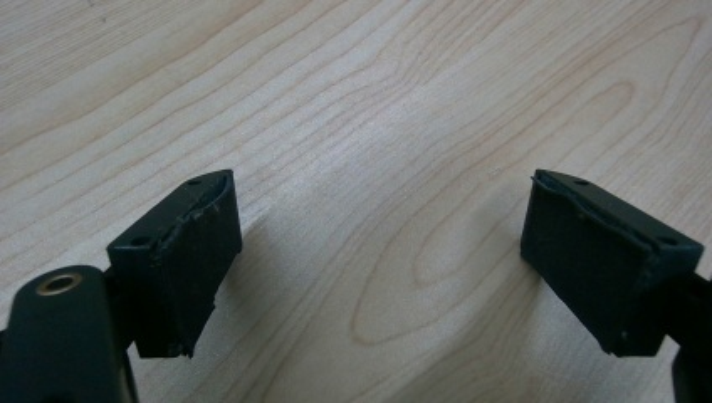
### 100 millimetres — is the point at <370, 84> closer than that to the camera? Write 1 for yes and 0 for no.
0

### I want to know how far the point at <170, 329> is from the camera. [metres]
0.062 metres

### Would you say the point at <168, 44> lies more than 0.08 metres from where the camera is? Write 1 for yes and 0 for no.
1

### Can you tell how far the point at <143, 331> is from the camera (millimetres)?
62 millimetres

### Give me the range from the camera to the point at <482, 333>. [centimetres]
9.2 centimetres

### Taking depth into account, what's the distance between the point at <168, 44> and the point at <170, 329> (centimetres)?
11.2 centimetres

